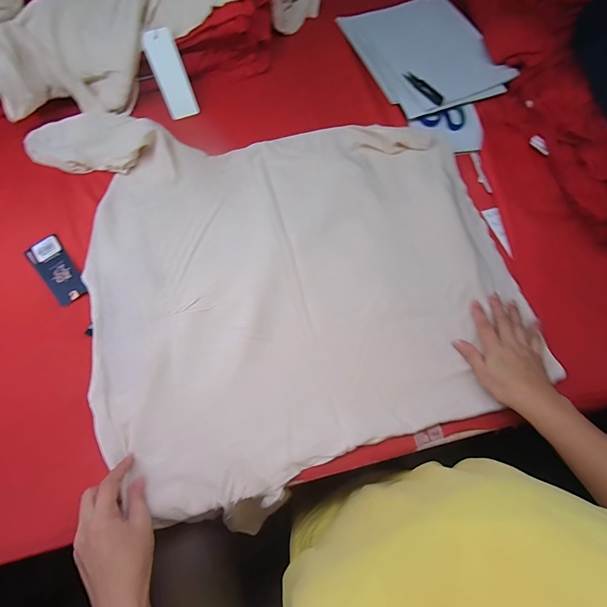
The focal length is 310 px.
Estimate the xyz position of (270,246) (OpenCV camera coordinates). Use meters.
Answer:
(-0.051, -0.088, 0.485)

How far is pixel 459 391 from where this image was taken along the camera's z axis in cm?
42.8

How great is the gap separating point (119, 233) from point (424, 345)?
0.482 m

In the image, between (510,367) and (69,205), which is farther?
(69,205)

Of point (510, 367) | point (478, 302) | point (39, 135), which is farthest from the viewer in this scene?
point (39, 135)

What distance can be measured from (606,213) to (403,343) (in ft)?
1.207

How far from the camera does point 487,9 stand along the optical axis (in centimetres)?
61.7

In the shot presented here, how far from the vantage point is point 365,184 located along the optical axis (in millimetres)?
522

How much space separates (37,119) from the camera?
524mm

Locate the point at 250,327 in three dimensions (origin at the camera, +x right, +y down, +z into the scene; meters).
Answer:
(-0.076, 0.034, 0.450)

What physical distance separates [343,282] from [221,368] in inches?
8.50

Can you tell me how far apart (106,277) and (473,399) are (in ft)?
1.763

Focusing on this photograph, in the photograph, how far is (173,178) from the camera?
51.1 cm

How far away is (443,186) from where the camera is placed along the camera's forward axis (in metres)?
0.518

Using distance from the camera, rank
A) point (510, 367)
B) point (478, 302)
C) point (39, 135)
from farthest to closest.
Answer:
point (39, 135) → point (478, 302) → point (510, 367)

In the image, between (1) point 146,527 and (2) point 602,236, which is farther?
(2) point 602,236

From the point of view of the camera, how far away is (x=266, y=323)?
451 mm

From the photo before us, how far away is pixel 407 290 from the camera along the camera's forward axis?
480 millimetres

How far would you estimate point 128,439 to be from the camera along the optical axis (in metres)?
0.402

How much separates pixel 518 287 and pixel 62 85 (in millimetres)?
795

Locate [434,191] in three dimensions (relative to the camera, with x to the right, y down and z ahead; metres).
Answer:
(0.213, -0.183, 0.514)

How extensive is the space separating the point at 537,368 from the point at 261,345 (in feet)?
1.179

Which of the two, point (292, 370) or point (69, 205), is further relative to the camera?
point (69, 205)
